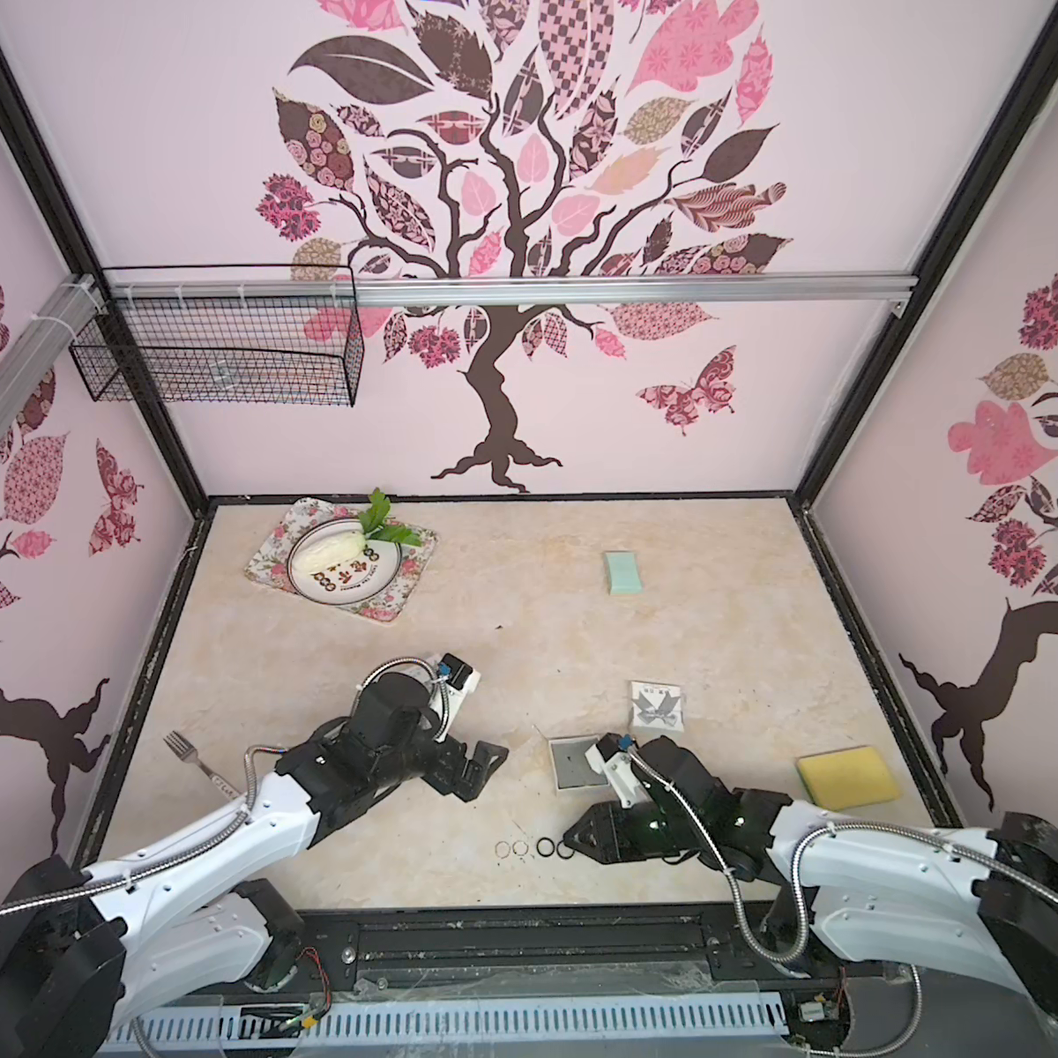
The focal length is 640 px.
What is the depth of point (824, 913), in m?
0.629
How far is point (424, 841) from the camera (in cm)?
83.7
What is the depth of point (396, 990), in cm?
73.3
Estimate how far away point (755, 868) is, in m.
0.618
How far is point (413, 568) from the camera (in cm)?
111.7
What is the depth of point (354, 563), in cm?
111.5
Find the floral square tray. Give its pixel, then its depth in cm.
(321, 551), 108.2 cm
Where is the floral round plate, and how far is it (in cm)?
(332, 562), 109.6 cm
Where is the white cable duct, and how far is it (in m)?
(526, 1020), 0.713 m
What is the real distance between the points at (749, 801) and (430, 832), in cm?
40.5
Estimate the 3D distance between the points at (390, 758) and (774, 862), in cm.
38.4
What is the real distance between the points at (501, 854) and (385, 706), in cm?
33.9
